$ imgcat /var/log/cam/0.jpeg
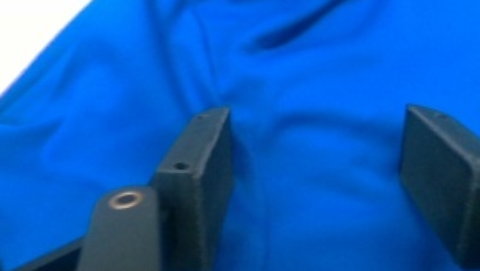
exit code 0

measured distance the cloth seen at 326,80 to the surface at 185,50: 5 cm.
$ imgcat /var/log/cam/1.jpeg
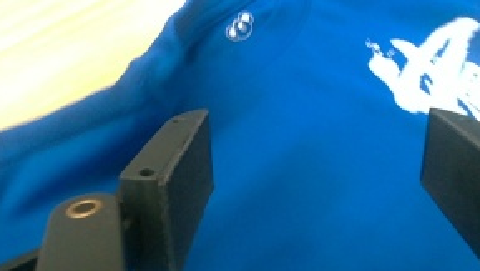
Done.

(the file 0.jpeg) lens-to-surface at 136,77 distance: 12 cm.
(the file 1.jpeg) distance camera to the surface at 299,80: 17 cm.
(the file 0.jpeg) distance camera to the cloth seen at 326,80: 12 cm.
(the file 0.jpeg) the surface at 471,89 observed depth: 11 cm.
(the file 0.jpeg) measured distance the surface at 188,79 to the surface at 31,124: 5 cm.
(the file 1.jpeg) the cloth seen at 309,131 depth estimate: 15 cm.
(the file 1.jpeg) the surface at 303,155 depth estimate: 15 cm.
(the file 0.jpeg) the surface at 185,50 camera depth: 13 cm.
